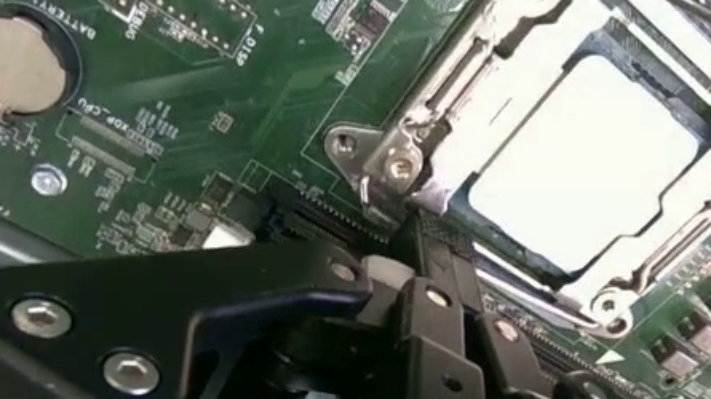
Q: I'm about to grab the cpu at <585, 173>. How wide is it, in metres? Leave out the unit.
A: 0.044
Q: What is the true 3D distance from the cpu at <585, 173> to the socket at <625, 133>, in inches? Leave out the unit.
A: 0.5
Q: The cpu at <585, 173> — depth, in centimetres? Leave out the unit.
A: 14.7
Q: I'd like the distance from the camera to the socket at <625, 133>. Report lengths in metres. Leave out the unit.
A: 0.142
